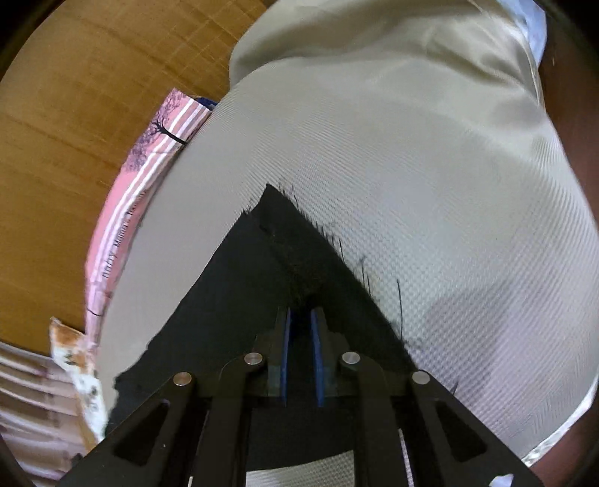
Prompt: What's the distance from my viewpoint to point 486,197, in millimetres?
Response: 92mm

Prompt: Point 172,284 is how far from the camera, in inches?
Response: 10.3in

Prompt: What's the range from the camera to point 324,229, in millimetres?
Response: 150mm

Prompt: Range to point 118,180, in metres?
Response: 0.392m

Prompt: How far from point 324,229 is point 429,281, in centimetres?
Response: 7.4cm

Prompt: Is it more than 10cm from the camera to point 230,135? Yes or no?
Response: yes

